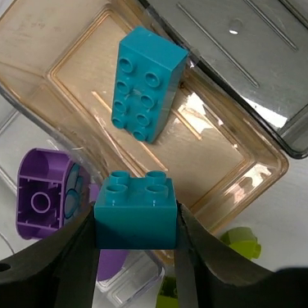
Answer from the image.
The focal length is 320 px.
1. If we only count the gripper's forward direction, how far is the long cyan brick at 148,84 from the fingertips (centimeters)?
6.2 centimeters
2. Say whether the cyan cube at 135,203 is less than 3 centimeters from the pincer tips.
yes
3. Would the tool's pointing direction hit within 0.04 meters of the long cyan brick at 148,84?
yes
